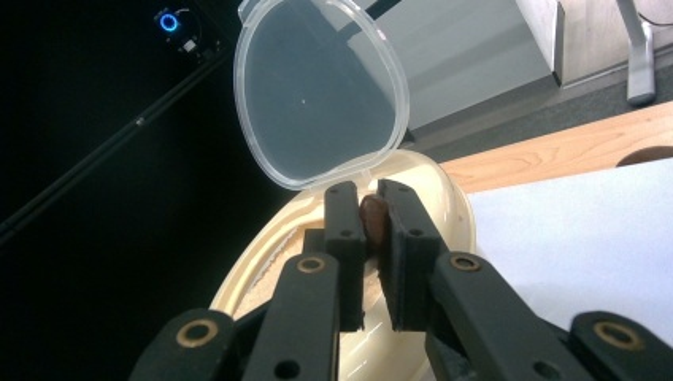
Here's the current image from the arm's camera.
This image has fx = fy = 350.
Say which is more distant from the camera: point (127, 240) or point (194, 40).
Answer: point (194, 40)
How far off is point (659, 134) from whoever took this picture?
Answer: 31.0cm
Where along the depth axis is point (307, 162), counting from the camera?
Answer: 27.3cm
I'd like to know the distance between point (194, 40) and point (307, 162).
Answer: 131.2cm
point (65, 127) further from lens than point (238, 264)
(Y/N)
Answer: Y
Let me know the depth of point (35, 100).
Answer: 97.5cm
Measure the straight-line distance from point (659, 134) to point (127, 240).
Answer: 121.1cm
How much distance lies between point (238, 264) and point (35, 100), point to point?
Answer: 108.8cm
